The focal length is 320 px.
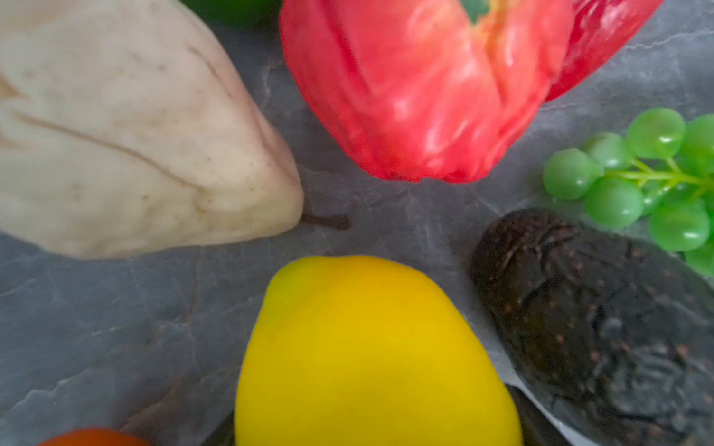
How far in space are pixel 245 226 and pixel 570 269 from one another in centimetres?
9.0

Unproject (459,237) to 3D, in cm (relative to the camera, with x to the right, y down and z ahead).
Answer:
(4.2, 0.5, 12.4)

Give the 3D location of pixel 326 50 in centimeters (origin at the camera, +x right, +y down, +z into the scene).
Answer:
(-0.6, -3.3, 6.6)

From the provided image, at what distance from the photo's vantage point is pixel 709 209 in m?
0.105

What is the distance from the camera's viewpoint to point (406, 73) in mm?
60

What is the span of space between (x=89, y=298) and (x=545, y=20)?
0.495 ft

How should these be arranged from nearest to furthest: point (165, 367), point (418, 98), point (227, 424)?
point (418, 98), point (227, 424), point (165, 367)

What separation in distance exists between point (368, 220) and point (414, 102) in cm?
6.5

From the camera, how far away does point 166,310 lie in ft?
0.381

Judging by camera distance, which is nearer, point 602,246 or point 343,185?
point 602,246

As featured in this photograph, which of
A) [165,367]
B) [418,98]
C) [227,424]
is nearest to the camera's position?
[418,98]

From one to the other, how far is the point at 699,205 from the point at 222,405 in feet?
0.563

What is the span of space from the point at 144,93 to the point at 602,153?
14.5 centimetres

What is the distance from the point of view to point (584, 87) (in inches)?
5.22

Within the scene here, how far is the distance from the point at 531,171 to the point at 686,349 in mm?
76

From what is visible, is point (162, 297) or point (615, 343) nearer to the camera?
point (615, 343)

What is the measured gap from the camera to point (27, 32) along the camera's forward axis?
0.191 feet

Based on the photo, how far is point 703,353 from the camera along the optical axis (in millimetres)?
69

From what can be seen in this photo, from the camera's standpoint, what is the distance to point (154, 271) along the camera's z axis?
117mm

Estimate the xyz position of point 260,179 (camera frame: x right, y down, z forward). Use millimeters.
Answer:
(-25, -11, 86)

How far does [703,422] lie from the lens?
7.0 cm

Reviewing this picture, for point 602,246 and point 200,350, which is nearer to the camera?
point 602,246

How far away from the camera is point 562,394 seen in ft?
0.270
